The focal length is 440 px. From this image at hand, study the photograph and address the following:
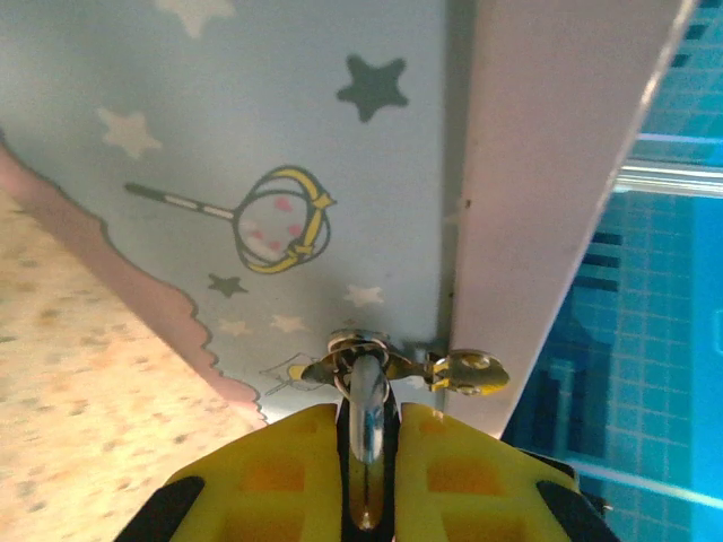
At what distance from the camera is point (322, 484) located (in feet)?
0.205

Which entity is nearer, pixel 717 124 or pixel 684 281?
pixel 717 124

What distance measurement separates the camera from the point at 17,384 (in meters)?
0.088

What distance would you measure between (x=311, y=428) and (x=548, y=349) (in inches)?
27.91

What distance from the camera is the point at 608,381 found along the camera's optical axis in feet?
2.207

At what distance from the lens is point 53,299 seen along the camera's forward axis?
0.302 feet

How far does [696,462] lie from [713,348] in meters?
0.171

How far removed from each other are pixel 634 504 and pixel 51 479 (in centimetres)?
73.6

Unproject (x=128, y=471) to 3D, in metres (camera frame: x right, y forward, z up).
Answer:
(-0.065, 0.121, -0.056)

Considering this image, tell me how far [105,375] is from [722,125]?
2.771ft

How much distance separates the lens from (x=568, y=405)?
671 millimetres

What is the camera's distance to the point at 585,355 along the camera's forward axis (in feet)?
2.274

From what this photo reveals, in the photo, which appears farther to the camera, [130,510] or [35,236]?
[130,510]

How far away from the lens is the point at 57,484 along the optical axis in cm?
10.0

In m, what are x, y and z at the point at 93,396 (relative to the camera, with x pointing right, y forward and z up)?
(-0.065, 0.106, -0.031)

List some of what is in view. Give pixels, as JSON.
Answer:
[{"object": "tin", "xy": [226, 169]}]

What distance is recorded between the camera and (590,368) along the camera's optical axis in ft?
2.247
